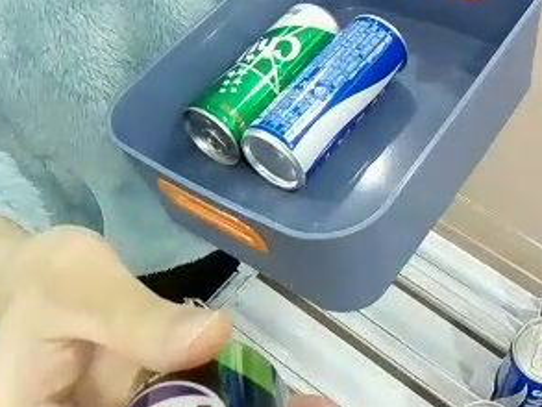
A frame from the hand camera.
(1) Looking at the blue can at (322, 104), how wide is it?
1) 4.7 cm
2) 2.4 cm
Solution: 1) 4.7 cm
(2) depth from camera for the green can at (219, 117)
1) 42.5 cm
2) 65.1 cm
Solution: 1) 42.5 cm
